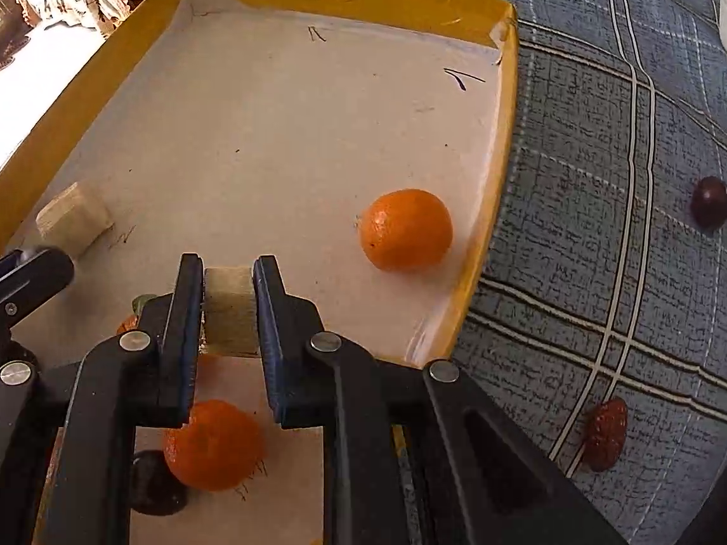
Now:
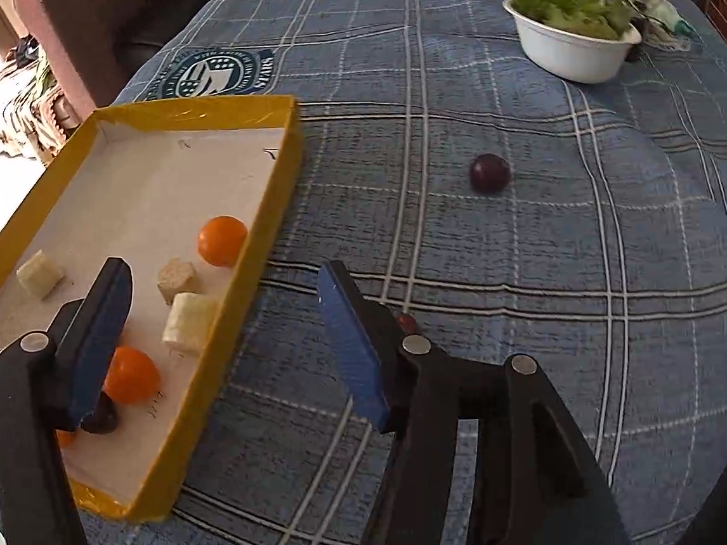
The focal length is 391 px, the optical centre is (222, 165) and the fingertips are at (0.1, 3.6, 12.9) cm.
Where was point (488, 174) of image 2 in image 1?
[713, 204]
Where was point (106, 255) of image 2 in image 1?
[189, 201]
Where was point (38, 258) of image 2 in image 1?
[70, 196]
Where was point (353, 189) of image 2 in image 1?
[576, 171]
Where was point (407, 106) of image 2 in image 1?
[630, 66]
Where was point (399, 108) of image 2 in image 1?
[619, 63]
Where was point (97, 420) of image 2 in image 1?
[156, 497]
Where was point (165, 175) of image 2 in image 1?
[286, 77]
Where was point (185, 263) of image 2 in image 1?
[327, 245]
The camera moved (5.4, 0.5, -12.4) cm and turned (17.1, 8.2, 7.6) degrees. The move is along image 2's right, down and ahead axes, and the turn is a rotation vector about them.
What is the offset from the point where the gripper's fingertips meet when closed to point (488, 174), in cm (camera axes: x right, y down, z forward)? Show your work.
Match in image 1: (713, 204)
Lens distortion: too large to triangulate
Depth by eye ≈ 21.2 cm
Right of the camera ≈ 17.4 cm
Down from the camera ≈ 0.6 cm
Offset = (right, down, depth) − fingertips = (17.4, 0.6, 21.2) − (0.1, 3.6, 12.9) = (17.3, -3.0, 8.3) cm
Between the fingers? no
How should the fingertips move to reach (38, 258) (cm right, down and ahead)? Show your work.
Match in image 1: (70, 196)
Lens distortion: too large to triangulate
Depth by eye ≈ 28.2 cm
Right of the camera ≈ -14.7 cm
Down from the camera ≈ 7.5 cm
Offset = (right, down, depth) − fingertips = (-14.7, 7.5, 28.2) − (0.1, 3.6, 12.9) = (-14.8, 3.9, 15.3) cm
Between the fingers? no
